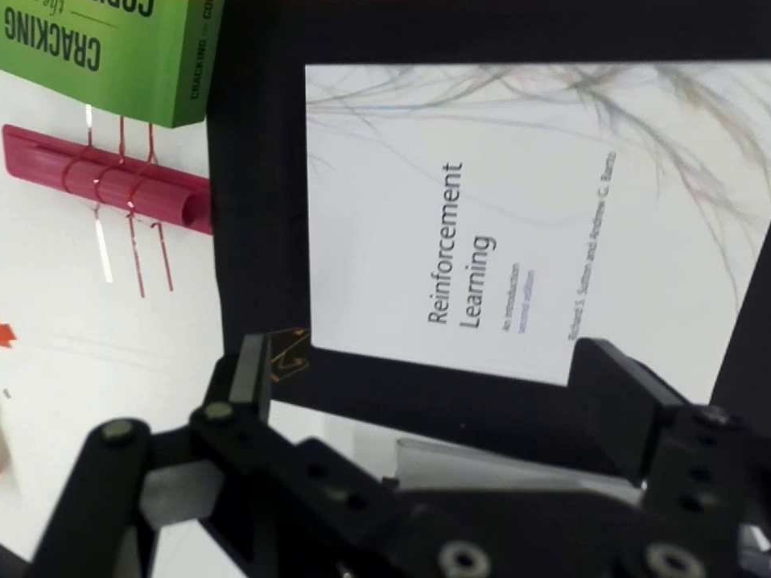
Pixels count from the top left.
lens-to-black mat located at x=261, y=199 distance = 394 millimeters
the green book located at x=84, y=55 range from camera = 338 millimeters
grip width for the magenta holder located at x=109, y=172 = 42 millimeters
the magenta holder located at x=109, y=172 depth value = 414 millimeters
